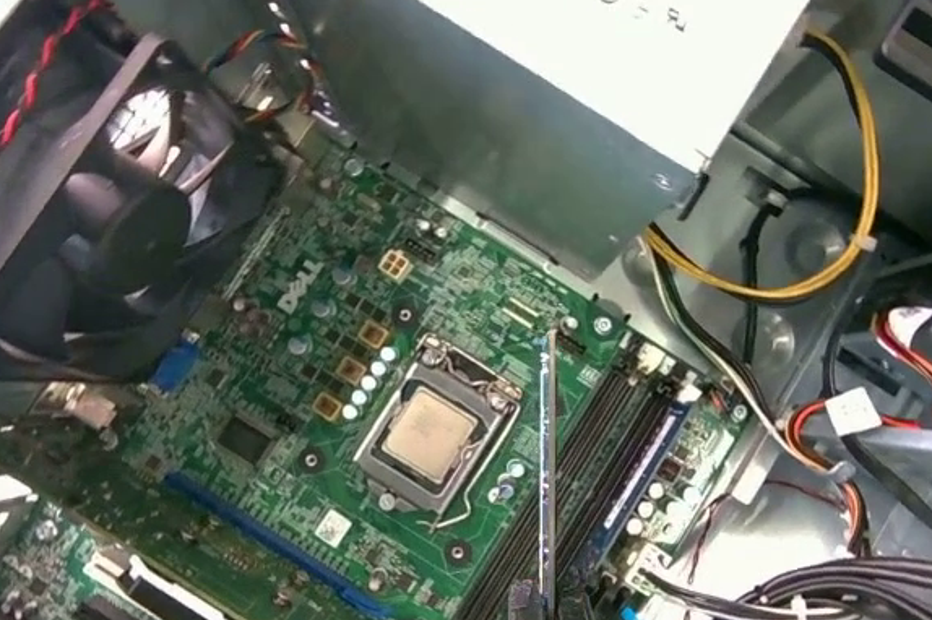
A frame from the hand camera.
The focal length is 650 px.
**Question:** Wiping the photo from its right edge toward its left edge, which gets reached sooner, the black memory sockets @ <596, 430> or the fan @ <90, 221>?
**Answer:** the black memory sockets

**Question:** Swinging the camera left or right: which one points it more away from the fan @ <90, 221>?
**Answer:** right

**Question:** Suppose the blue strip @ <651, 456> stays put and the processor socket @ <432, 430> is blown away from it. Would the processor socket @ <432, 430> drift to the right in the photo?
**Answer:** no

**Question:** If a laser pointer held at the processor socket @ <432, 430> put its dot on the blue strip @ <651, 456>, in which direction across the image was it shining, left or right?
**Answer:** right

